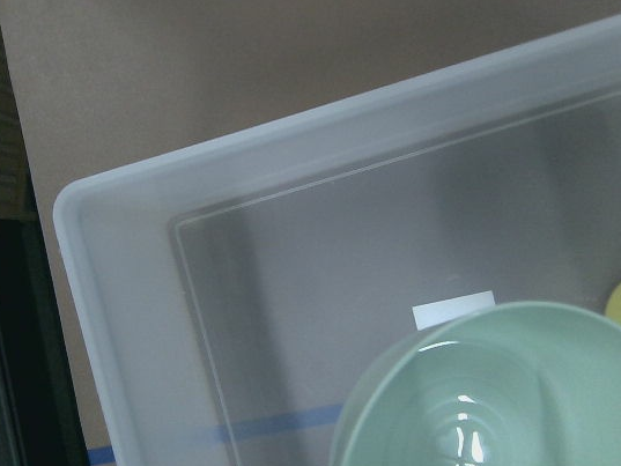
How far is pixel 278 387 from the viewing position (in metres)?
0.310

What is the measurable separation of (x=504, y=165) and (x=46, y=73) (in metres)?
0.281

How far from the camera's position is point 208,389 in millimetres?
314

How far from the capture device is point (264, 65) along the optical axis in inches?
12.44

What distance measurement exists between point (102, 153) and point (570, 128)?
0.890 feet

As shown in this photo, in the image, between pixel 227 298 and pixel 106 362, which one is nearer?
pixel 106 362

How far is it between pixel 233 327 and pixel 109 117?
149mm

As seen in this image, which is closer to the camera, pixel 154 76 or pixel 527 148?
pixel 527 148

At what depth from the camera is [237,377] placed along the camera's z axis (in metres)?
0.312

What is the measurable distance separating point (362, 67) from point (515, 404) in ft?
0.637

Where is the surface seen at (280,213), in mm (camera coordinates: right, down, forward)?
(-18, -11, 312)

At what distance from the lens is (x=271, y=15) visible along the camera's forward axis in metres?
0.316

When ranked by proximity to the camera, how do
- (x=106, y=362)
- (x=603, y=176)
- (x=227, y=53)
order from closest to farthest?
(x=106, y=362), (x=603, y=176), (x=227, y=53)

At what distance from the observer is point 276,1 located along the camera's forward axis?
316 mm

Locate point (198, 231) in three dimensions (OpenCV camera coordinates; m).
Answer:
(-0.066, -0.001, 0.317)

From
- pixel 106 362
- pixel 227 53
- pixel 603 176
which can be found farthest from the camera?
pixel 227 53

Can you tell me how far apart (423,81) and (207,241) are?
0.536 feet

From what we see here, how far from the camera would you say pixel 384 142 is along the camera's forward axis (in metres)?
0.296

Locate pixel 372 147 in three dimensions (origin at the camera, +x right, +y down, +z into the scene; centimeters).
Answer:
(3.5, -4.8, 29.9)

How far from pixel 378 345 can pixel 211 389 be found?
0.330 ft

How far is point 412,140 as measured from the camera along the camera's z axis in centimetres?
30.1

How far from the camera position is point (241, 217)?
0.314m
